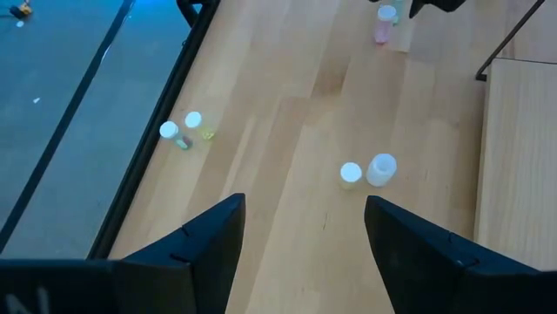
Is the pink bottle at [389, 17] the wrong answer to 'which is more to the right in this image, the pink bottle at [389, 17] or the small pale bottle at [169, 130]?'
no
Going from the top of the image toward the bottom, which do you get to later: the small pale bottle at [169, 130] or the pink bottle at [389, 17]?
the small pale bottle
Suppose a coordinate system puts the small pale bottle at [169, 130] at a lower x than the pink bottle at [389, 17]. Toward which image side, right or left, does x increase?
right
